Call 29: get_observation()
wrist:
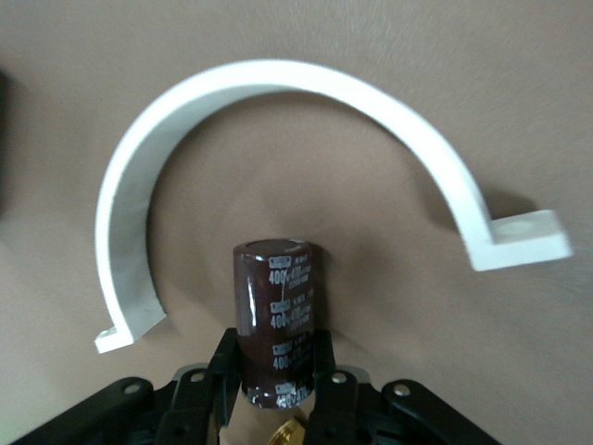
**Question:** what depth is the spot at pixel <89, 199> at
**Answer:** 18.3 cm.

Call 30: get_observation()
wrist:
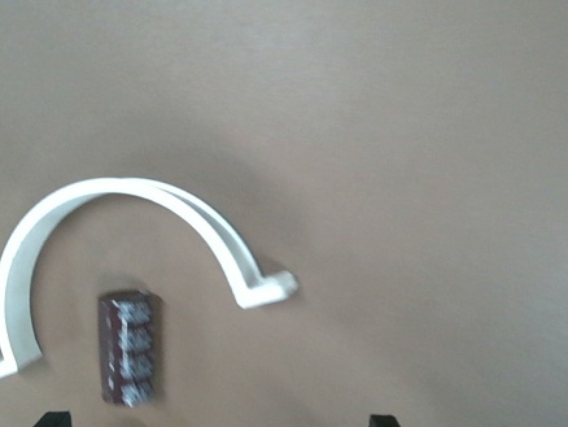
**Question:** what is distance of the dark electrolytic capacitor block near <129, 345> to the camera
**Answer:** 26.8 cm.

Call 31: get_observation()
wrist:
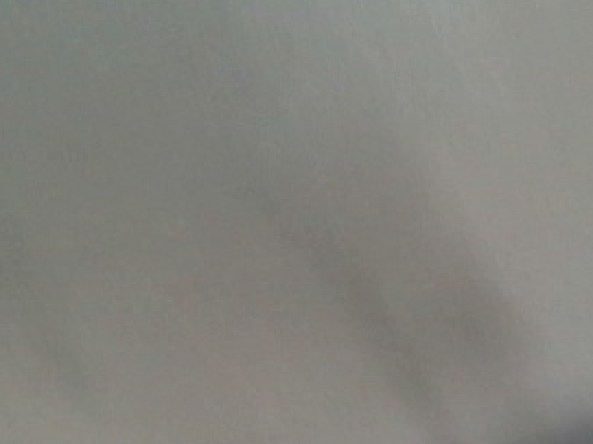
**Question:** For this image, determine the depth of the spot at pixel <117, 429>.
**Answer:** 24.2 cm.

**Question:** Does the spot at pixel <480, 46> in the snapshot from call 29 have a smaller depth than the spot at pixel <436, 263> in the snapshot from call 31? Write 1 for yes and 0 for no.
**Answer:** 1

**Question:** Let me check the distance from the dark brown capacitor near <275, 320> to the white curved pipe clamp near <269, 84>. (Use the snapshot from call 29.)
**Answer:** 8.2 cm.

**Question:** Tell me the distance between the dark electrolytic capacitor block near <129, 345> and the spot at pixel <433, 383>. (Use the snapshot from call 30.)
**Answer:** 16.6 cm.

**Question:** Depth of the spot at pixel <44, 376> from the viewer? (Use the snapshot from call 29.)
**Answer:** 23.6 cm.

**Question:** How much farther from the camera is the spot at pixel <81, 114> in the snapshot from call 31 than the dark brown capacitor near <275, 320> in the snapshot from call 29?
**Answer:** 11.7 cm.

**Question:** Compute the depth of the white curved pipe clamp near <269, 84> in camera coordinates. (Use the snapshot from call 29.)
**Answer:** 11.8 cm.

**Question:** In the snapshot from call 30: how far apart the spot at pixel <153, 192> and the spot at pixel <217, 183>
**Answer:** 3.6 cm.

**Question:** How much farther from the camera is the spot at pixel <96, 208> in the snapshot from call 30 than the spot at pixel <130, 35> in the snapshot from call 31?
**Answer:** 4.7 cm.

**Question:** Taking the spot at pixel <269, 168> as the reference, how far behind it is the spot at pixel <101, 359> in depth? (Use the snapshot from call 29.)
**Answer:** 6.7 cm.

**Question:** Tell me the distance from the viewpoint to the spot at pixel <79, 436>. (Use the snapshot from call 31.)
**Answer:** 24.4 cm.

